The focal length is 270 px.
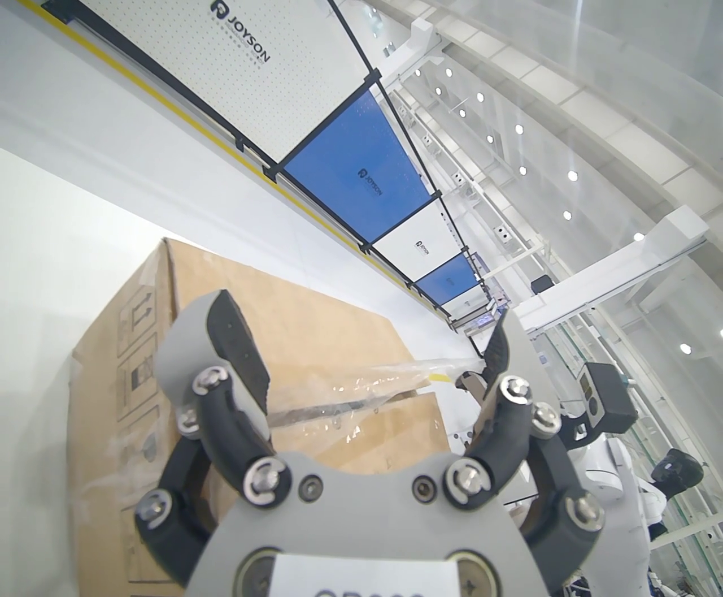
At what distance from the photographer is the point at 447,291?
4841 mm

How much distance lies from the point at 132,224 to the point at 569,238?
7136mm

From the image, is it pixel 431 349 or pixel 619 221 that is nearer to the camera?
pixel 431 349

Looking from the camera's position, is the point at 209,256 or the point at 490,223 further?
the point at 490,223

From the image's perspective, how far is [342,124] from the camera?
2152mm

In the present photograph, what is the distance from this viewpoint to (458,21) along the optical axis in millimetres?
5498

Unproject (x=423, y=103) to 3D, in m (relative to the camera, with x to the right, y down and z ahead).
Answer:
(1.352, -4.924, 6.672)

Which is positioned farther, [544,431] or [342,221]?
[342,221]

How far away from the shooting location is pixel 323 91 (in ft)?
6.338

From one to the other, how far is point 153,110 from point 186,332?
213.4 centimetres

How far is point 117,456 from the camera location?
0.429 ft

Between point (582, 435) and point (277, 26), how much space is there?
2368 mm

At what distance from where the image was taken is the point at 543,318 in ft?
16.661

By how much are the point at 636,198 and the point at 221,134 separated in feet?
20.343

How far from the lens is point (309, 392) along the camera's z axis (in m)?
0.178

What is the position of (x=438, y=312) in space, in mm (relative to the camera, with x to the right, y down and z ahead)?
(1329, 282, 5231)

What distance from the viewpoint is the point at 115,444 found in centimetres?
13.5
